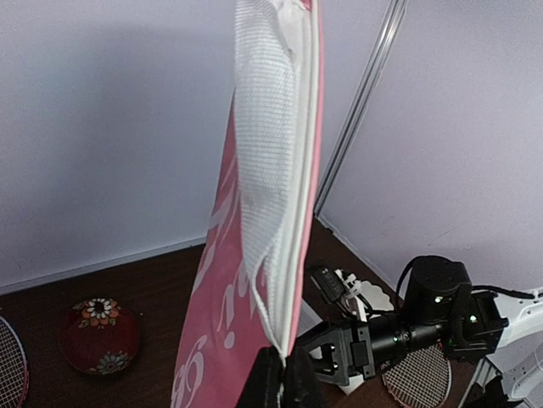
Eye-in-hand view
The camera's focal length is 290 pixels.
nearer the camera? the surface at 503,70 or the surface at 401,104 The surface at 503,70 is closer to the camera.
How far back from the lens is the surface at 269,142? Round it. Depth: 0.08 m.
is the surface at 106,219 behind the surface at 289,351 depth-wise Yes
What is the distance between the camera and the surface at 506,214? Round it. It's about 0.54 m away.
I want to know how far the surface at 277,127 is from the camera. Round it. 0.08 m from the camera.
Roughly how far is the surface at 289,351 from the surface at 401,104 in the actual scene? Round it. The distance is about 0.79 m.
